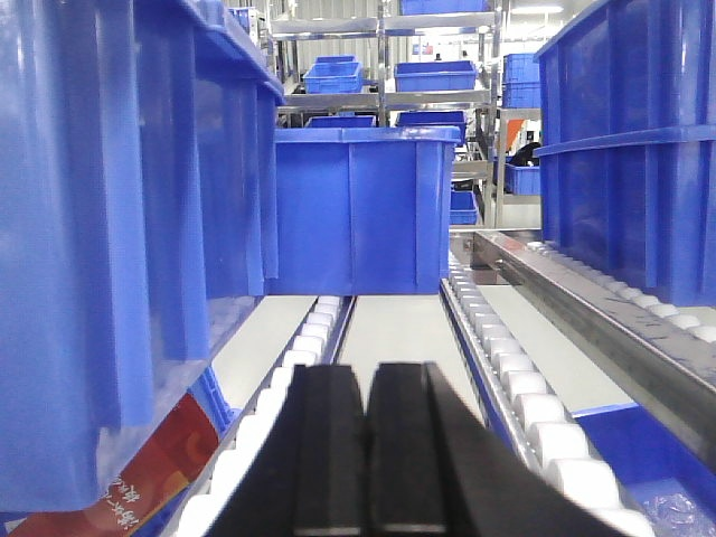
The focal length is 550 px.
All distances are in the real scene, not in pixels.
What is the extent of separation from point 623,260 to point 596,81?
0.21m

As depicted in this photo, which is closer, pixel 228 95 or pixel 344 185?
pixel 228 95

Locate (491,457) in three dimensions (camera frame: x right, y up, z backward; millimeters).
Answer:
(19, -30, -80)

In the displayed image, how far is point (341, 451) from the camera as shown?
0.08 m

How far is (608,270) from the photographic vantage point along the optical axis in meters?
0.65

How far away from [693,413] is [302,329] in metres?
0.32

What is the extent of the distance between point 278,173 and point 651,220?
37.2 centimetres

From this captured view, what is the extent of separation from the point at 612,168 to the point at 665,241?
121mm

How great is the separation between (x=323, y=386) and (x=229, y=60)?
0.933 ft

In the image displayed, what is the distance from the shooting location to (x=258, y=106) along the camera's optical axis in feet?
1.50

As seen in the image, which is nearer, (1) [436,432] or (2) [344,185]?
(1) [436,432]

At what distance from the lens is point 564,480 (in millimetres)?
278

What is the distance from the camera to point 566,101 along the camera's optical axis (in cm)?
76.3

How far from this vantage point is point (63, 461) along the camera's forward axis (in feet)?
0.61

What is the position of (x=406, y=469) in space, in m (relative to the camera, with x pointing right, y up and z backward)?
(0.007, -0.032, -0.080)

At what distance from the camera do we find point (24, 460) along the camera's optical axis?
0.606ft

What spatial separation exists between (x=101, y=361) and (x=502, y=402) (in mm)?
243

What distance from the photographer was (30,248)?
0.17 meters

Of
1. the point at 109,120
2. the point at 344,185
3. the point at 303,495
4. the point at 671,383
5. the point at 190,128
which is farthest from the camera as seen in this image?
the point at 344,185

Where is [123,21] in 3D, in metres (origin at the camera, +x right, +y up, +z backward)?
(-0.073, 0.071, -0.174)

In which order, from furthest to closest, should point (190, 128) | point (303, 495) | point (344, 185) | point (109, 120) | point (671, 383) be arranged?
point (344, 185) → point (671, 383) → point (190, 128) → point (109, 120) → point (303, 495)

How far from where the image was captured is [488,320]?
479 mm

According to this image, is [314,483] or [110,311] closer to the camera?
[314,483]
